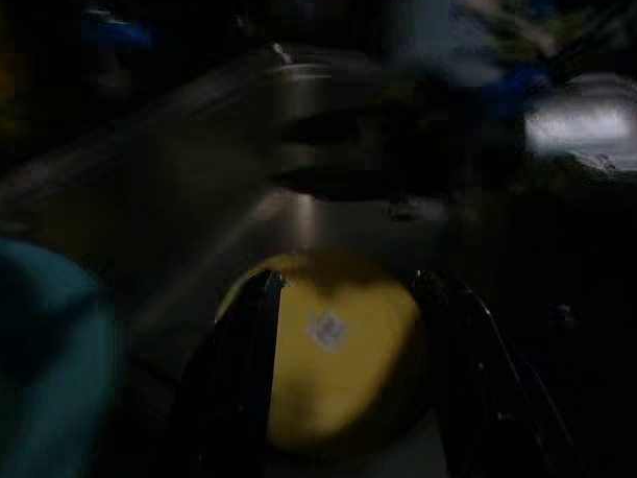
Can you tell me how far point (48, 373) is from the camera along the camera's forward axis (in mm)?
178

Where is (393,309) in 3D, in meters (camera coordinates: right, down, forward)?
(0.074, 0.069, 0.420)

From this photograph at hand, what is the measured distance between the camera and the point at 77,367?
176 mm

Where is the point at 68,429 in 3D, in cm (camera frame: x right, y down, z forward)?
(-9.2, 7.0, 15.5)

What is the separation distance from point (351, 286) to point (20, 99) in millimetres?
353

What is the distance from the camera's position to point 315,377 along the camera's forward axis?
1.238ft

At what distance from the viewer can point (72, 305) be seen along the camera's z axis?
0.20 m

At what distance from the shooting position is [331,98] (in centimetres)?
58.3

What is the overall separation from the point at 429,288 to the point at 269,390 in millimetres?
44

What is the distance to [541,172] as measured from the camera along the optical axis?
250 mm

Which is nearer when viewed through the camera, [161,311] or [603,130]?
[603,130]

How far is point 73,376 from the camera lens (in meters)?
0.17

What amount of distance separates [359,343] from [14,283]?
278mm

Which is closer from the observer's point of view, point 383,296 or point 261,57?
point 383,296

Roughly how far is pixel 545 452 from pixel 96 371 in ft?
0.55

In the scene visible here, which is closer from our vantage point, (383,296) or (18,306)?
(18,306)

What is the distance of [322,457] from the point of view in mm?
328
